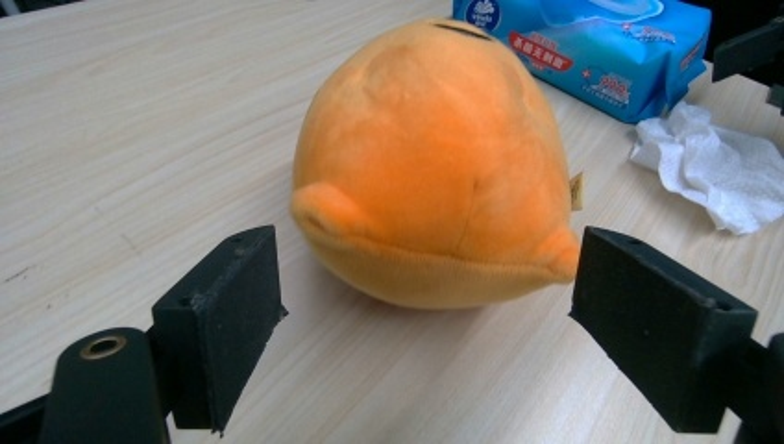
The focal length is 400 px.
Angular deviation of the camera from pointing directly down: 39°
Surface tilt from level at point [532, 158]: 36°
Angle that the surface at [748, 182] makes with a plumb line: 65°
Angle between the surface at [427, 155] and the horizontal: 37°
